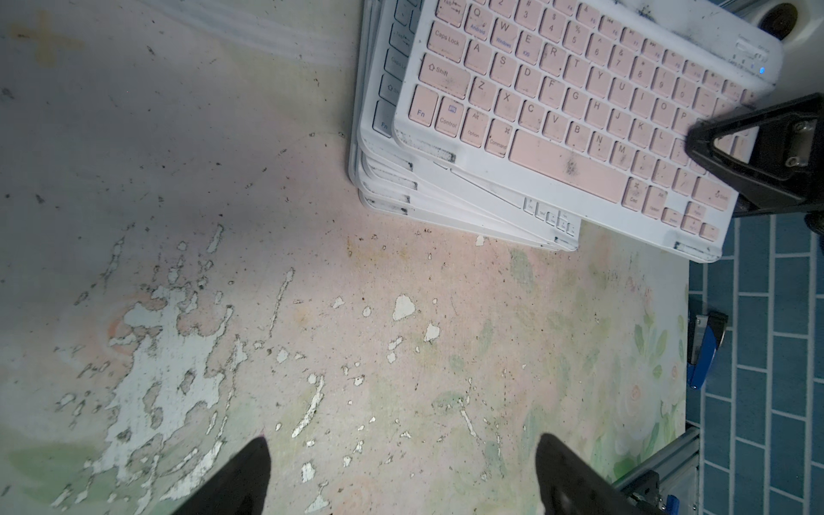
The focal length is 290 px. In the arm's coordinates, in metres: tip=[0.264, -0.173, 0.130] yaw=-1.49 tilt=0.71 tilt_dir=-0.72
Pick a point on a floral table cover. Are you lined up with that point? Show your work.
Floral table cover: at (312, 290)
Where the gripper would land if lowered vertically: (315, 349)
Gap right in the image ≈ -0.002 m
Gap up in the image ≈ 0.037 m
Image right, in the arm's axes = (cos(yaw), sin(yaw)) = (cos(-1.49), sin(-1.49)) = (0.081, -0.997)
Image up, in the arm's axes = (-sin(yaw), cos(yaw)) = (0.997, 0.081)
Move = gap right * image right + gap up * image up = -0.002 * (0.081, -0.997) + 0.037 * (0.997, 0.081) = (0.037, 0.005) m
Goal = tip + move = (0.264, -0.173) + (0.037, 0.005) = (0.301, -0.168) m
Length of the move = sqrt(0.037^2 + 0.005^2) = 0.037 m
Lined up (within 0.02 m)? 0.037 >= 0.02, so no
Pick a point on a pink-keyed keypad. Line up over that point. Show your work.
Pink-keyed keypad: at (558, 111)
Where the gripper would land if lowered vertically: (315, 349)
Gap right in the image ≈ 0.124 m
Gap up in the image ≈ 0.140 m
Image right, in the arm's axes = (cos(yaw), sin(yaw)) = (cos(-1.49), sin(-1.49)) = (0.081, -0.997)
Image up, in the arm's axes = (-sin(yaw), cos(yaw)) = (0.997, 0.081)
Move = gap right * image right + gap up * image up = 0.124 * (0.081, -0.997) + 0.140 * (0.997, 0.081) = (0.150, -0.112) m
Goal = tip + move = (0.264, -0.173) + (0.150, -0.112) = (0.414, -0.285) m
Length of the move = sqrt(0.150^2 + (-0.112)^2) = 0.187 m
Lined up already (within 0.02 m)? 0.187 >= 0.02, so no
